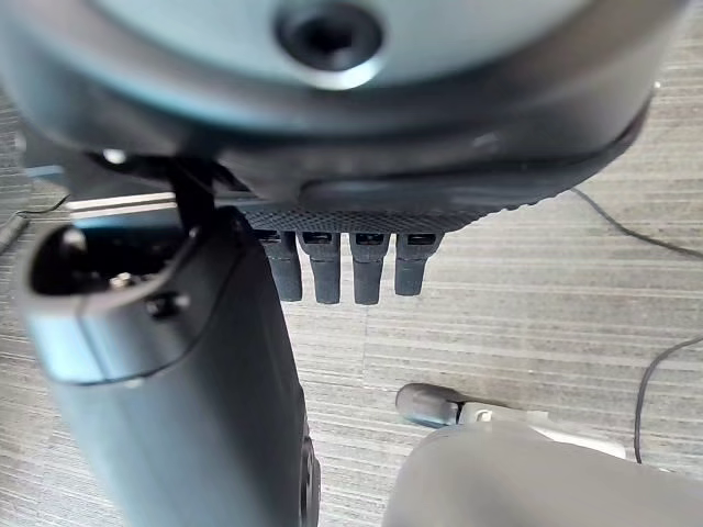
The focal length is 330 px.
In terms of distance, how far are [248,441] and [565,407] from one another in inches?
25.08

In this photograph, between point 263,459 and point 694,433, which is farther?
point 694,433

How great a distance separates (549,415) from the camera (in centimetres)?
54.7

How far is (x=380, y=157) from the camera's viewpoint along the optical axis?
5.6 cm

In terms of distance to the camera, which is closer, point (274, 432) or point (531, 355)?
point (274, 432)

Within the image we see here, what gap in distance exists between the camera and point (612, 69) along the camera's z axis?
4.9 cm

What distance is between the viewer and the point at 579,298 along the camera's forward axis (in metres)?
0.565

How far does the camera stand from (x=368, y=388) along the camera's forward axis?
62.6 cm

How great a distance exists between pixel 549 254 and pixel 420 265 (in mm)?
547

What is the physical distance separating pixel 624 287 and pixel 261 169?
0.688 meters

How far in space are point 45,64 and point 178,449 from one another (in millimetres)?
54

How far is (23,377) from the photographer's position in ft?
2.884

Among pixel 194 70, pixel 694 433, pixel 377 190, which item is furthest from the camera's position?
pixel 694 433

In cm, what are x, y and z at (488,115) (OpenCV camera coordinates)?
(2.2, -2.5, 5.2)

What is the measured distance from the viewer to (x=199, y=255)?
54mm

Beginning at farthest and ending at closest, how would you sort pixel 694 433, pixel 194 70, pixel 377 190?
pixel 694 433
pixel 377 190
pixel 194 70

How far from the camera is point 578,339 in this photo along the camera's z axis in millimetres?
555

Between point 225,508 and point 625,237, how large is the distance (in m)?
0.715

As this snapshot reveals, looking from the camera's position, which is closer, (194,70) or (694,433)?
(194,70)

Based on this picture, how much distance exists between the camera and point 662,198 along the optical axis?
56.1 centimetres

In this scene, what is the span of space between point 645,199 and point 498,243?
0.249 metres

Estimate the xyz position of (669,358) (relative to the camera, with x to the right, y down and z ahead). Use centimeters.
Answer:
(50.9, 13.3, 52.3)

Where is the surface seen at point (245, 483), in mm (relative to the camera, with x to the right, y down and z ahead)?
(-19, 38, 61)
